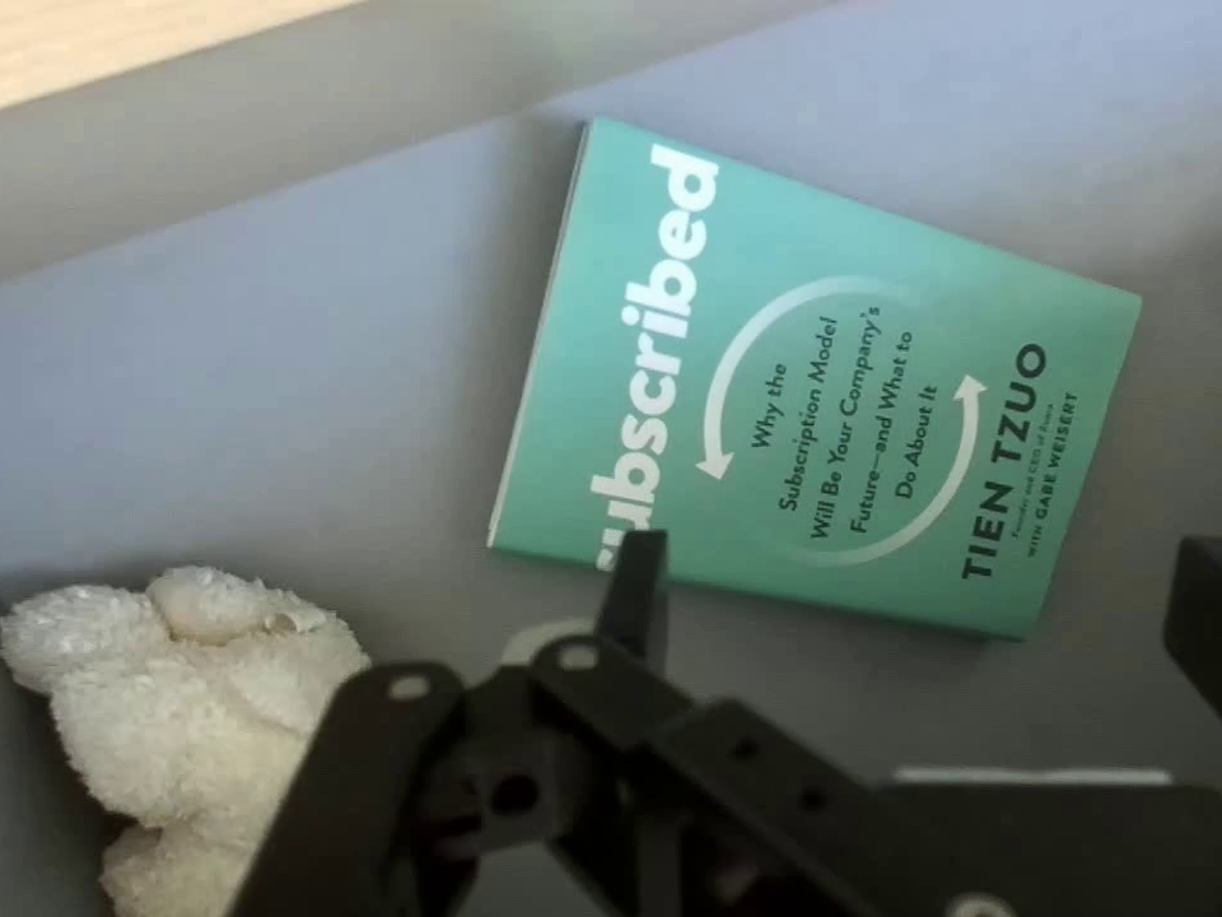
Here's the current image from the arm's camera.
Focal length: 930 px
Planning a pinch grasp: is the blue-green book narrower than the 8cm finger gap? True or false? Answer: false
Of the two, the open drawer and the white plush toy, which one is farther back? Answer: the open drawer
